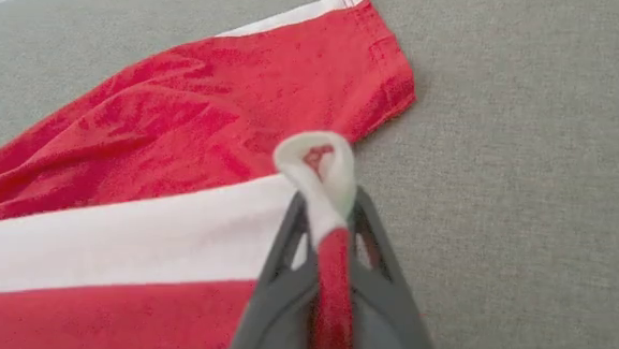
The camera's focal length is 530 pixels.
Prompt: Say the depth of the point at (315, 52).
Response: 350 mm

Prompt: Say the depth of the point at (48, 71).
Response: 457 mm

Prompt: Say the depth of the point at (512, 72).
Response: 290 mm

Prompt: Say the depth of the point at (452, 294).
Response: 229 mm

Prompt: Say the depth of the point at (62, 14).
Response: 531 mm

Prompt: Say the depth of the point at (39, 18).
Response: 543 mm

